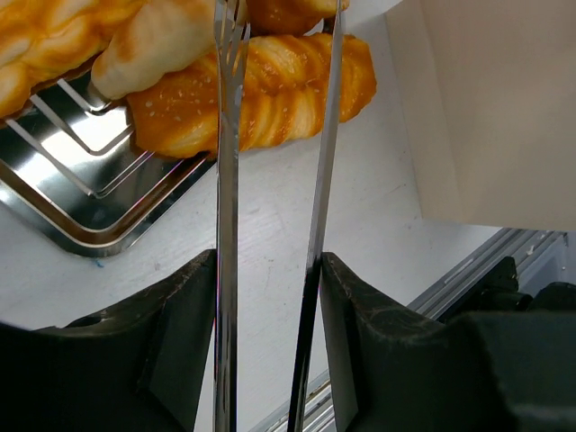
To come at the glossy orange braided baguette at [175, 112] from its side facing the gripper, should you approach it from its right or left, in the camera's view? right
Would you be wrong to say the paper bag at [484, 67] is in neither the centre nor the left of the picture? no
